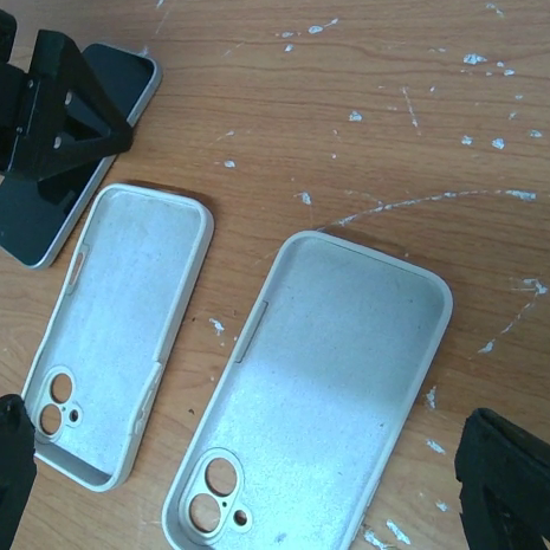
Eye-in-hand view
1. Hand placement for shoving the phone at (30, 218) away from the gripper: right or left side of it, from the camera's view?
right
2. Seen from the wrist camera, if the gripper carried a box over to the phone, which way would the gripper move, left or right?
left
